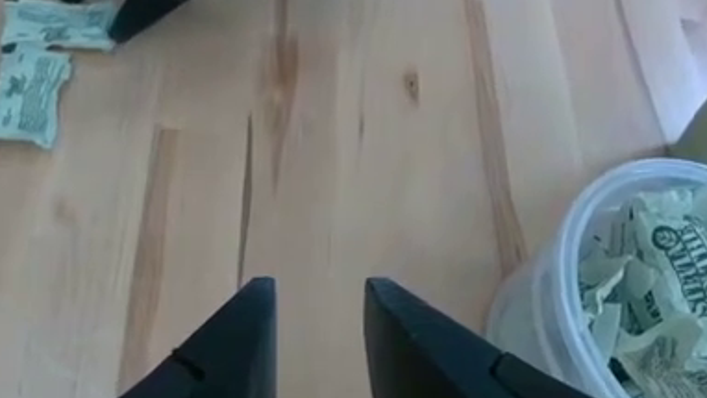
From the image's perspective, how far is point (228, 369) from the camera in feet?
0.230

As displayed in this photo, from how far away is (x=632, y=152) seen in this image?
1.129ft

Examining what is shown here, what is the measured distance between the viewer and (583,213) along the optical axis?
0.207 meters

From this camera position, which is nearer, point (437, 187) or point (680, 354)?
point (680, 354)

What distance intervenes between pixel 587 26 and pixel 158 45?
0.826ft

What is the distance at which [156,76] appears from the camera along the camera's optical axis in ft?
0.934

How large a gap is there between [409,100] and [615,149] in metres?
0.115

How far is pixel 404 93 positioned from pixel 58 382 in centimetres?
21.3

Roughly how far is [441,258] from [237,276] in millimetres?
94

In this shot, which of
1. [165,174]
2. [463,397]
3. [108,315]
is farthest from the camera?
[165,174]

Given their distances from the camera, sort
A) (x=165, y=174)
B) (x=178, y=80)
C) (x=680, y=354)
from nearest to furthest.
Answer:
(x=680, y=354)
(x=165, y=174)
(x=178, y=80)

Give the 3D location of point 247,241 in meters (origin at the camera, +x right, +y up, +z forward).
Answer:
(-0.047, -0.019, 0.261)

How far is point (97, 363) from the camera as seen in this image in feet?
0.727

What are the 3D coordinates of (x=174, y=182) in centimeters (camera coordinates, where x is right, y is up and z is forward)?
(-8.0, 0.8, 26.4)

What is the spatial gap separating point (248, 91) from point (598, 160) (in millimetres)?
186

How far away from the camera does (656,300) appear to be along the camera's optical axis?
0.700 ft

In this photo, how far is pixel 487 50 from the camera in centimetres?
34.9

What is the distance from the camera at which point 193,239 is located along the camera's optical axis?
254 millimetres

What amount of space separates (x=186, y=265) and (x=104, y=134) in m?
0.074

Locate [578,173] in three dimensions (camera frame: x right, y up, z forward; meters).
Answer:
(0.114, 0.013, 0.327)

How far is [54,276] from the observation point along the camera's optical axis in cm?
23.1

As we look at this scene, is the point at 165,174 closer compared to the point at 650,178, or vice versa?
the point at 650,178

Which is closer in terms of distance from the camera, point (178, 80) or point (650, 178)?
point (650, 178)
